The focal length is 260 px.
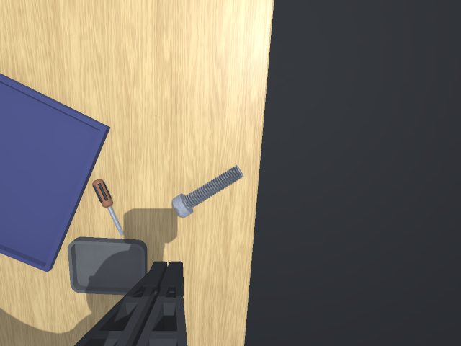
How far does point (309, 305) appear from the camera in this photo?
1367mm

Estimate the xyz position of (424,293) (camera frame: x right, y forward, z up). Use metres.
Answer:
(1.024, 1.366, -0.639)

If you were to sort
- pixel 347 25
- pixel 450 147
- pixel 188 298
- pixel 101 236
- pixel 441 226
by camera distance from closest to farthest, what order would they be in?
pixel 101 236, pixel 188 298, pixel 347 25, pixel 450 147, pixel 441 226

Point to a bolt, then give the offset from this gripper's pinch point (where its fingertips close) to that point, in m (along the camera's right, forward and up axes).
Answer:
(204, 192), offset (-0.009, 0.240, 0.017)

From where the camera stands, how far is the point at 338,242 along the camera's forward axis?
1289 millimetres

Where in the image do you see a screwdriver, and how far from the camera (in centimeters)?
(106, 200), 35.3 centimeters

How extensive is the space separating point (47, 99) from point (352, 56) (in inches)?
45.46

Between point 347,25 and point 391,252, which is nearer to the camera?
point 347,25

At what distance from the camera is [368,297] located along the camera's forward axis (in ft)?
4.473

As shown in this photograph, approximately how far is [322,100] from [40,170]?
1075mm

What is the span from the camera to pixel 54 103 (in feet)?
1.070

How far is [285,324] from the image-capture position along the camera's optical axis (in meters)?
1.389

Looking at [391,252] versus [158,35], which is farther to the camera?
[391,252]

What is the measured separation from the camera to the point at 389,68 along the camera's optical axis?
111.4 centimetres

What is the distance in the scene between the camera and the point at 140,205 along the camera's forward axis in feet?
1.214

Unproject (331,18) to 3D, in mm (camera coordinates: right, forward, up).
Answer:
(418, 1066, 638)

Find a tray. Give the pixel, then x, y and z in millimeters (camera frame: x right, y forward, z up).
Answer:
(106, 265), at (-186, 386, -137)

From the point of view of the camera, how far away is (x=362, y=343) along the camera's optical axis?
1428mm

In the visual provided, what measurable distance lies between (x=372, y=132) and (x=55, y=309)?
1265 mm

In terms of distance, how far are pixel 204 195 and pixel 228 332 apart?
0.243 meters
